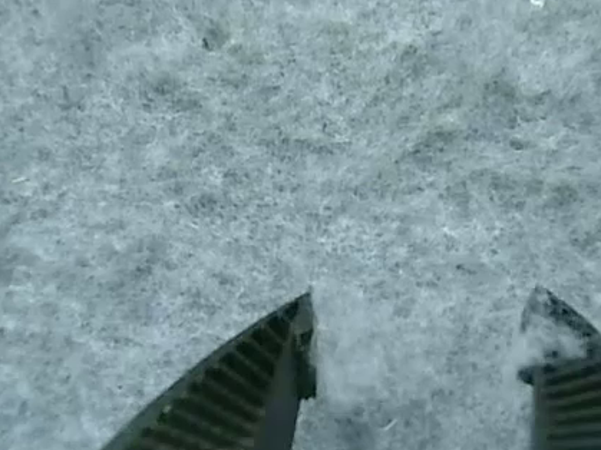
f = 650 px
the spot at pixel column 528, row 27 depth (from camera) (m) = 0.13
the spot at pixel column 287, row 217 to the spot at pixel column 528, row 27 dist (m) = 0.06
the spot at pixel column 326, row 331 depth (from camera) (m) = 0.13
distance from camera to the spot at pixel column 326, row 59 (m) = 0.13
